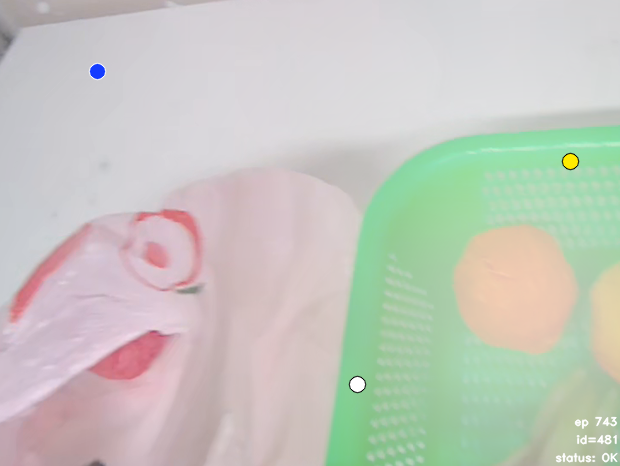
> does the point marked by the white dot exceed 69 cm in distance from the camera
No.
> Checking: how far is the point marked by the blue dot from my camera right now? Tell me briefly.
67.7 cm or so.
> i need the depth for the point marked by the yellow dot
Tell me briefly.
Somewhere near 31.8 cm.
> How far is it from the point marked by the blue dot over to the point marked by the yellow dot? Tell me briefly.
Close to 55.0 cm.
